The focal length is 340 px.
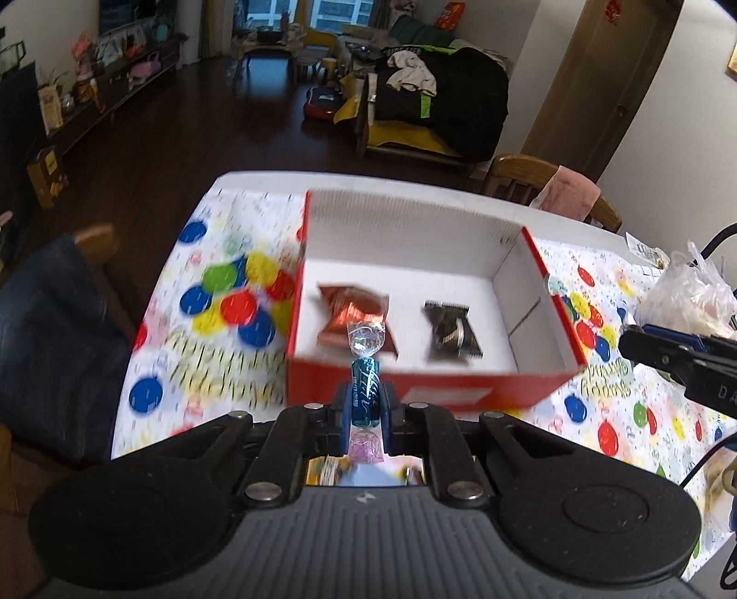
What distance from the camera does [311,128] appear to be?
2218mm

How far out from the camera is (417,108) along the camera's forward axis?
1662 millimetres

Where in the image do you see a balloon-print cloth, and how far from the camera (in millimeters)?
(221, 295), 381 millimeters

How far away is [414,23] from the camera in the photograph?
2738 millimetres

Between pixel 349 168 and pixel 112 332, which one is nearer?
pixel 112 332

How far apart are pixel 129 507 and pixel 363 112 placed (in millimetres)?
2075

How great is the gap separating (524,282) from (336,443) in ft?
1.227

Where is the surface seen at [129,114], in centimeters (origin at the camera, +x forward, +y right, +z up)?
(209.6, -202.3, 165.3)

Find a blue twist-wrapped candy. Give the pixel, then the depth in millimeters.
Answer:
(365, 392), 131 millimeters

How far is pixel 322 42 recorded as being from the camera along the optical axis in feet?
11.071

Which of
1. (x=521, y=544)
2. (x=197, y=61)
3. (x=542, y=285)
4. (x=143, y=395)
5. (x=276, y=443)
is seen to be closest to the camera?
(x=521, y=544)

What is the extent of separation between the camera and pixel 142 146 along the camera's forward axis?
1.800 metres

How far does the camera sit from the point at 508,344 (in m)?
0.420

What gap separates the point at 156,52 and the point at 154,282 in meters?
3.050

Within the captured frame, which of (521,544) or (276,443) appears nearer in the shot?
(521,544)

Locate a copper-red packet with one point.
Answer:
[355,314]

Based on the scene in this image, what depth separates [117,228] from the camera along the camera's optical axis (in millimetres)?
1339

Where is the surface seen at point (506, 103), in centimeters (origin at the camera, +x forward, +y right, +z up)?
(168.0, 84.8, 121.6)

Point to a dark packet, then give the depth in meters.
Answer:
(454, 330), 0.374 meters

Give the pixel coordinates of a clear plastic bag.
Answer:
[687,295]

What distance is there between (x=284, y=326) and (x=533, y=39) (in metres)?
2.180

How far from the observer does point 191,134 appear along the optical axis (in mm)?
1958

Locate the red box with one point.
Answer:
(461, 392)
